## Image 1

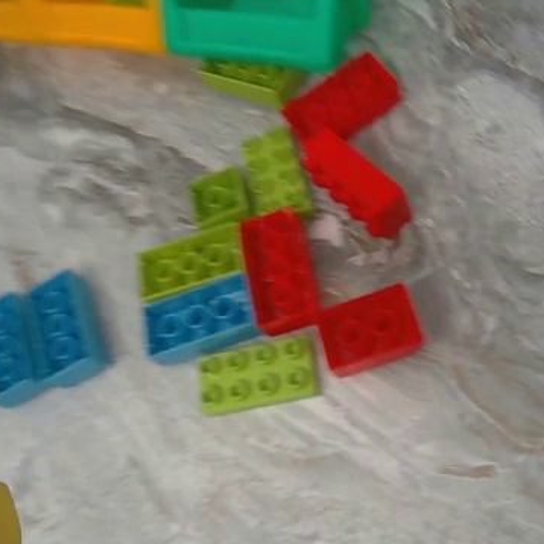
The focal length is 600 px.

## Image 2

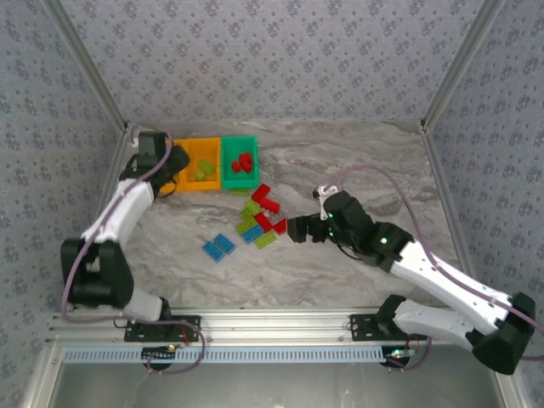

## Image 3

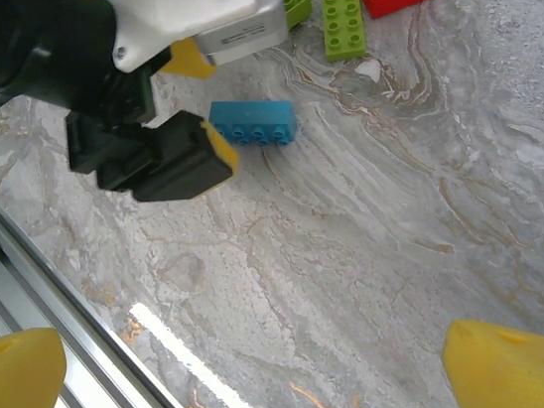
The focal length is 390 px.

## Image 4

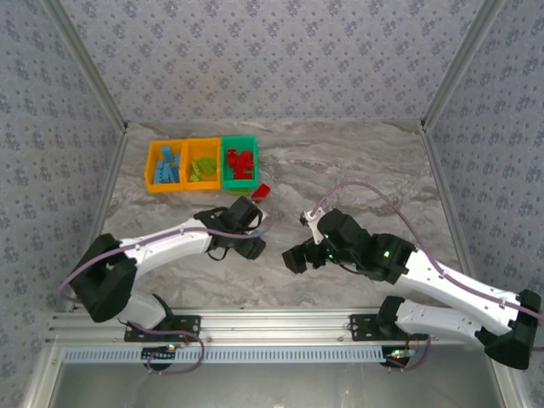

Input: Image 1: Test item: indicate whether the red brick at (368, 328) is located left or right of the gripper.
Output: right
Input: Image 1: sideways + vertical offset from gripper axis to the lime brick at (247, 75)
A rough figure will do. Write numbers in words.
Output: left: three centimetres, up: three centimetres
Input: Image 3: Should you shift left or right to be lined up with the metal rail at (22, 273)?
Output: left
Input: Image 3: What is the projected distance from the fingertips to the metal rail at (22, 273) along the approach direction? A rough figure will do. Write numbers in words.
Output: twenty-one centimetres
